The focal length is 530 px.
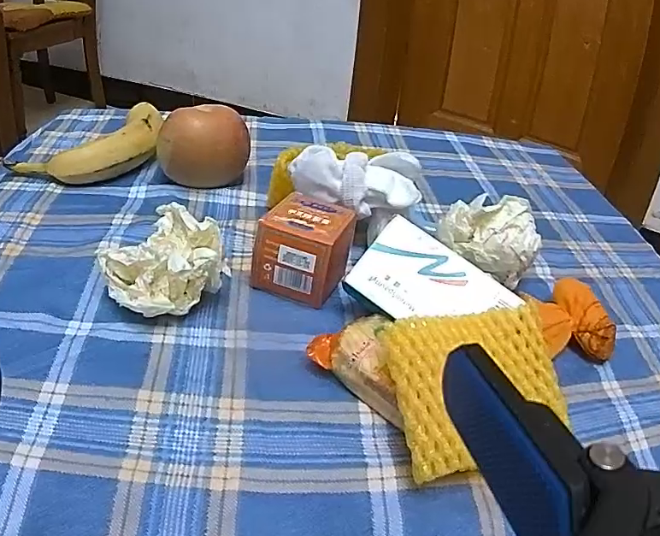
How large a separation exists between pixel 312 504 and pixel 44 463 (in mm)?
112

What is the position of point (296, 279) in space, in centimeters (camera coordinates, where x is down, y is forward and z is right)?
(0.6, 28.8, -1.8)

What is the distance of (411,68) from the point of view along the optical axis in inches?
64.83

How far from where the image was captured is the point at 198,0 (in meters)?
1.544

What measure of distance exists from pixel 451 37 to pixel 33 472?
1.664 m

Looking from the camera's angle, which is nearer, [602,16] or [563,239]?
[563,239]

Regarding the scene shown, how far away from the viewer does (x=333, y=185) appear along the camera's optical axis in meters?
0.326

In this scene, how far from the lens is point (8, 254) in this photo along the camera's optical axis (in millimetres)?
287

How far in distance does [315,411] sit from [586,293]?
185mm

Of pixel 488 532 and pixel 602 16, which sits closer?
pixel 488 532

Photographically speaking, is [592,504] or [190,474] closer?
[592,504]

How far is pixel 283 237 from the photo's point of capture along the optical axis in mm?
279

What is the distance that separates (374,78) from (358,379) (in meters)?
1.374

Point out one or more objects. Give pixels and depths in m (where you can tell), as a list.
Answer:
- orange wrapper (579, 317): 0.292 m
- blue plaid tablecloth (197, 484): 0.198 m
- yellow foam net (426, 385)
- round fruit (203, 144): 0.355 m
- orange box (303, 250): 0.279 m
- white carton (428, 278): 0.272 m

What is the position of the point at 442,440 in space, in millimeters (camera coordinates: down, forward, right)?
(72, 207, 48)

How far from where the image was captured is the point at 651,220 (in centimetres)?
135.4

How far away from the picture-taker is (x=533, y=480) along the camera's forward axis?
0.078m

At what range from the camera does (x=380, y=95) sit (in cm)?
153.6
